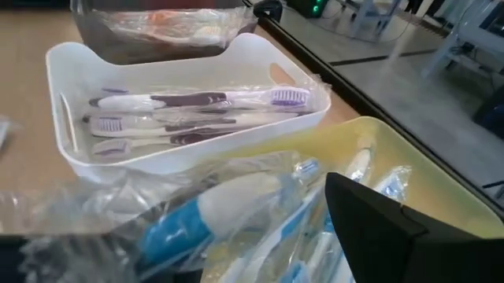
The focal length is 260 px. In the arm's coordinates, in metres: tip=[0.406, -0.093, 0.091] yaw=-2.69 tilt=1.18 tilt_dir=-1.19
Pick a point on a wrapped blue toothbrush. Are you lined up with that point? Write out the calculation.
Wrapped blue toothbrush: pixel (201, 212)
Spot straight below the gripper: (261, 220)
Gap right in the picture ≈ -0.028 m
Gap up in the picture ≈ -0.025 m (as if seen from straight overhead; perspective puts the point's pixel above the landing spot)
Picture right, in the arm's axes = (cos(yaw), sin(yaw)) = (cos(-2.69), sin(-2.69)) = (-0.900, -0.436)
Picture up, in the arm's axes = (-sin(yaw), cos(yaw)) = (0.436, -0.900)
Move = gap right · picture right + gap up · picture up = -0.028 · (-0.900, -0.436) + (-0.025) · (0.436, -0.900) = (0.014, 0.035) m
New position = tip + move = (0.406, -0.093) + (0.014, 0.035) = (0.420, -0.058) m
Length of the move = √(0.014² + 0.035²) = 0.038 m
Lined up (within 0.02 m)? 0.038 ≥ 0.02, so no
